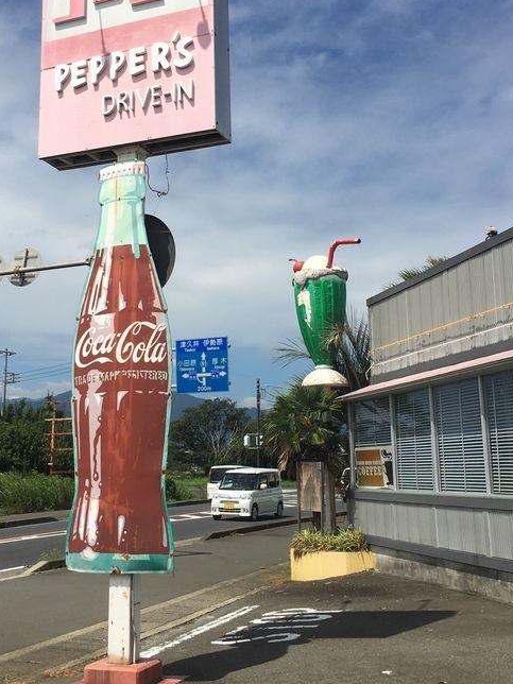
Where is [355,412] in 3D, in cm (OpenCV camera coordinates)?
(176, 125, 1528)

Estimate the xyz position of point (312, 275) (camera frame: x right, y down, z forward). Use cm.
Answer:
(102, -122, 1541)

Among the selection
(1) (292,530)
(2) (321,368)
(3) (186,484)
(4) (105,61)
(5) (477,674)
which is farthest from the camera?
(3) (186,484)

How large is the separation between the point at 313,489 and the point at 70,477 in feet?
92.4

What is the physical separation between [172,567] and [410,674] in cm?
211

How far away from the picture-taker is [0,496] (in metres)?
32.5

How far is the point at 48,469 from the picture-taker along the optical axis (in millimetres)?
41889

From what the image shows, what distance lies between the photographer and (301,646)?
8.45 metres

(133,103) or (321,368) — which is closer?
(133,103)

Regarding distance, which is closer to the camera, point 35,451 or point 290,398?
point 290,398

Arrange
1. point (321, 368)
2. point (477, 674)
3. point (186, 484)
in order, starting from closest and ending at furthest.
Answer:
1. point (477, 674)
2. point (321, 368)
3. point (186, 484)

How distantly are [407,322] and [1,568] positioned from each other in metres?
10.2

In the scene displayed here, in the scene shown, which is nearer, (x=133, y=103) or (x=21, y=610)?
(x=133, y=103)

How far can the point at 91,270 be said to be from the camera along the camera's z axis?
7.74 m

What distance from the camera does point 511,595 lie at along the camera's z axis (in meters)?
10.1

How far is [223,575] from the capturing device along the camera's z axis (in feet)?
56.2

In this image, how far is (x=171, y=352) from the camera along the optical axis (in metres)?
7.45

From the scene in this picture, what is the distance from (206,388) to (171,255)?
61.0 feet

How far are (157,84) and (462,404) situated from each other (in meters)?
6.06

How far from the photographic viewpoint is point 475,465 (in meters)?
11.1

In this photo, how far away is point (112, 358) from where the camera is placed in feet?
24.0

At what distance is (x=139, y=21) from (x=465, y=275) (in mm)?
5880

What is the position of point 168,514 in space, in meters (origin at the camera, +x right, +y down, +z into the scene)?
(-0.78, 1.51, 7.46)
